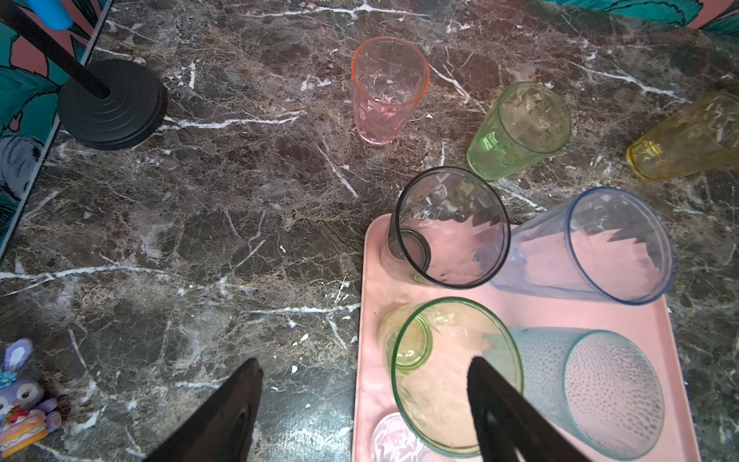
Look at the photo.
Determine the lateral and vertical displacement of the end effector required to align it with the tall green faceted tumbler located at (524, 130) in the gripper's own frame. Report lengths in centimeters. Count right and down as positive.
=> [20.4, -4.0]
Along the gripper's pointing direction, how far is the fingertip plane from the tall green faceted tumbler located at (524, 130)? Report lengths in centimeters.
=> 26.8
